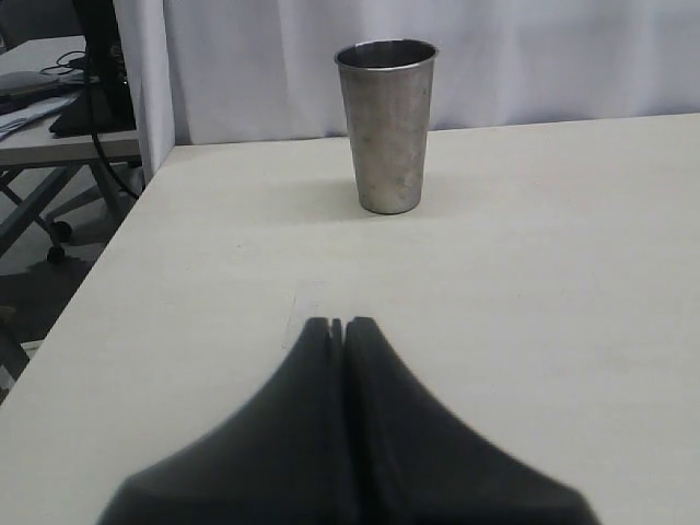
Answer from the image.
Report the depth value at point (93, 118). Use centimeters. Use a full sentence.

In camera coordinates, point (93, 118) has a depth of 71.4 cm.

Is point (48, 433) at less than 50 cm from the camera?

Yes.

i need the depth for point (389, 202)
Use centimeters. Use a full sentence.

Seen from the camera, point (389, 202) lies at a depth of 51.2 cm.

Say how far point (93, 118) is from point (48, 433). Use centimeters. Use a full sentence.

The distance from point (93, 118) to point (48, 433) is 49.3 cm.

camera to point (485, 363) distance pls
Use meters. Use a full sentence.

Point (485, 363) is at a depth of 0.358 m.

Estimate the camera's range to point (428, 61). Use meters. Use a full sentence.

Point (428, 61) is at a depth of 0.439 m.

